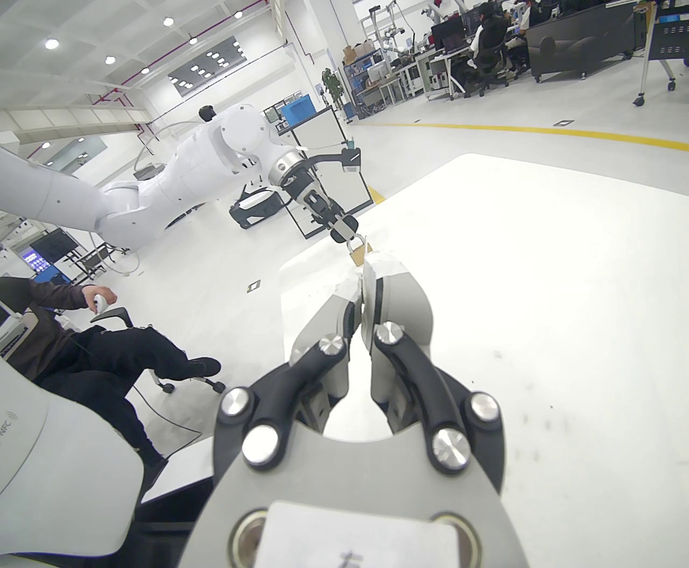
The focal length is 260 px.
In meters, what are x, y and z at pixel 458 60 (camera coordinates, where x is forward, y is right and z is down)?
(4.009, 1.764, -3.318)

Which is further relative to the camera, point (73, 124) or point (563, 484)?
point (73, 124)

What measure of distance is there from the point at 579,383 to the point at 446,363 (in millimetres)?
114

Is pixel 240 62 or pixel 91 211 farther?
pixel 240 62

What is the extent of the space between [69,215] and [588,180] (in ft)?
2.835

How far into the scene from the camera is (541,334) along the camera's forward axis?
255 millimetres

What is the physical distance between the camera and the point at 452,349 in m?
0.286

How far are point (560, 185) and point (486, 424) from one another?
495 millimetres

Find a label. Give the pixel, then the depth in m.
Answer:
(355, 538), 0.047 m

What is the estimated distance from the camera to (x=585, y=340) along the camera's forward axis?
0.231 meters

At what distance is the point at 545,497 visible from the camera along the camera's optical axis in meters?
0.166

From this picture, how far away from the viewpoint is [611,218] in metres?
0.320

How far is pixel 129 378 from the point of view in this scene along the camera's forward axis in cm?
105.0

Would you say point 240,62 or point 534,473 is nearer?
point 534,473

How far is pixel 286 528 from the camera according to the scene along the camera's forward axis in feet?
0.159

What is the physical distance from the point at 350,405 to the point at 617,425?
9.32 inches

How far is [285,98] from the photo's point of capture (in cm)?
589.4

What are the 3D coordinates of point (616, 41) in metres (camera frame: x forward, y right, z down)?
(2.429, 2.886, -2.435)
